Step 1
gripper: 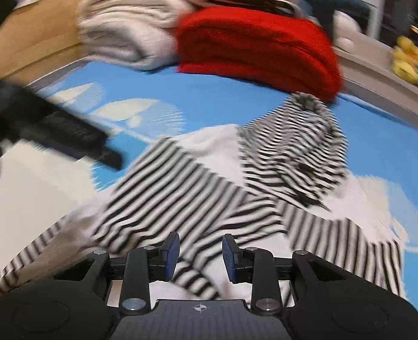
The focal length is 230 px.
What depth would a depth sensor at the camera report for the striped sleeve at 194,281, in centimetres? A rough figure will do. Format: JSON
{"answer_cm": 25}
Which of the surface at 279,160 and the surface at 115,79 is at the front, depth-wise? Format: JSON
{"answer": "surface at 279,160"}
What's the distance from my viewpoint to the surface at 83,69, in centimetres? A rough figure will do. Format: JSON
{"answer_cm": 100}
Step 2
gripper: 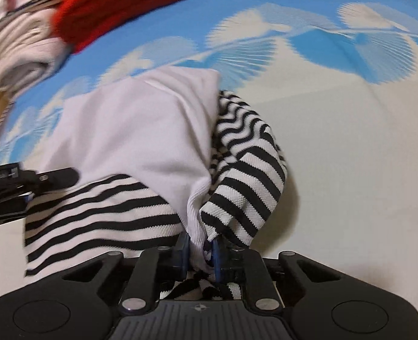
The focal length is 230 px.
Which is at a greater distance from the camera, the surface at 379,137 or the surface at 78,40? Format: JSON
{"answer": "surface at 78,40"}
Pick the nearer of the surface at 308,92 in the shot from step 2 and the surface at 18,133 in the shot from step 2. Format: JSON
{"answer": "surface at 308,92 in the shot from step 2"}
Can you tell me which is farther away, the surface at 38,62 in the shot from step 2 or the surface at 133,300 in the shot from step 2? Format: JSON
{"answer": "surface at 38,62 in the shot from step 2"}
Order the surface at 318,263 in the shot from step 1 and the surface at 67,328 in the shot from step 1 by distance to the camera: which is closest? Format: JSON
{"answer": "surface at 67,328 in the shot from step 1"}
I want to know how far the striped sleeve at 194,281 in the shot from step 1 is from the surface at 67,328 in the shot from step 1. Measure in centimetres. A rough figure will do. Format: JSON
{"answer_cm": 24}
